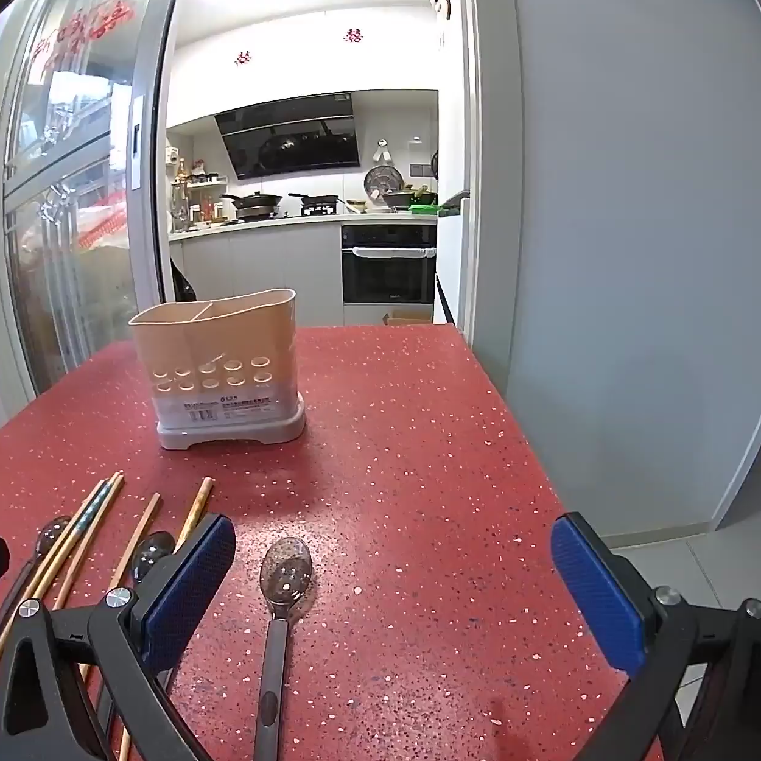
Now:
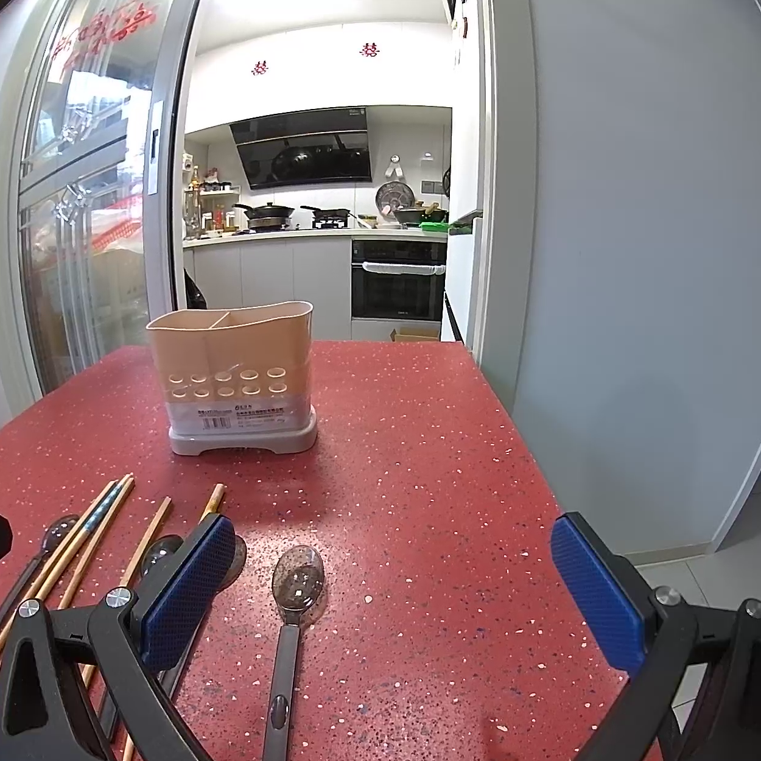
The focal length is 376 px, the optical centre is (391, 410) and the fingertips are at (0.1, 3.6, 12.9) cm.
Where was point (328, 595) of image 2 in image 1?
[316, 587]
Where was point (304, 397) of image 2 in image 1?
[290, 385]
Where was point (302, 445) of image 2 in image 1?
[290, 434]
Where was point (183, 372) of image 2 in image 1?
[167, 366]
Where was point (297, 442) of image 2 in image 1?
[285, 431]
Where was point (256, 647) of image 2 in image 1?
[245, 642]
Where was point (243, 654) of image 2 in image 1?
[233, 650]
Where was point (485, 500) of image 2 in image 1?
[477, 484]
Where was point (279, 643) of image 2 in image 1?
[268, 637]
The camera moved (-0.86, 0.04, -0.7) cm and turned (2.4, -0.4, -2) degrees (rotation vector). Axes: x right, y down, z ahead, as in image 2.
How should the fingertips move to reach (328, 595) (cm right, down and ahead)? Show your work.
Match in image 1: (316, 587)
Lens distortion: large, but it has little effect on this depth
Corrected for the turn = (316, 587) rotated by (-2.4, 0.4, 2) degrees = (311, 604)
Disparity in x = 311 − 328 = -17 px
Pixels from centre = 311 − 391 = -80 px
Depth = (focal length × move right − pixels from centre × move ahead) ÷ disparity = (376 × (-0.86) − (-80) × (-0.7)) ÷ (-17) = (-323.36 − 56) ÷ (-17) = -379.36 ÷ (-17) = 22.3 cm
Right of the camera ≈ -4.2 cm
Down from the camera ≈ 12.1 cm
From the fingertips = (right, down, depth) − fingertips = (-4.2, 12.1, 22.3) − (0.1, 3.6, 12.9) = (-4.3, 8.5, 9.4) cm
Between the fingers? no
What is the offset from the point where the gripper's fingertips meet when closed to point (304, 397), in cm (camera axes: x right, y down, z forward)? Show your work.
Match in image 1: (290, 385)
Lens distortion: too large to triangulate
Depth ≈ 34.8 cm
Right of the camera ≈ -8.2 cm
Down from the camera ≈ -1.3 cm
From the fingertips = (right, down, depth) − fingertips = (-8.2, -1.3, 34.8) − (0.1, 3.6, 12.9) = (-8.3, -4.9, 21.9) cm
Between the fingers? no
